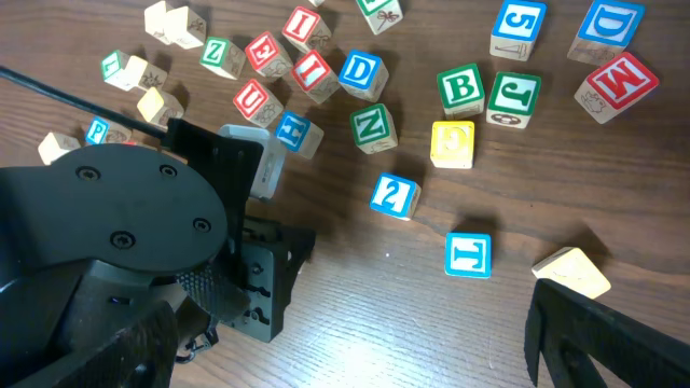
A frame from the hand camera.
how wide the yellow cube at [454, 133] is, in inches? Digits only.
1.2
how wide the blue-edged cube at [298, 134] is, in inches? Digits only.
1.6
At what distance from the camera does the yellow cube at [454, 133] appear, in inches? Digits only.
10.2
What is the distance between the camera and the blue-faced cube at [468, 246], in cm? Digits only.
24.6
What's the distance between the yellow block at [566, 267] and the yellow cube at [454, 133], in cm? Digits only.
11.7
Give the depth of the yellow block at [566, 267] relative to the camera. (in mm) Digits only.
224
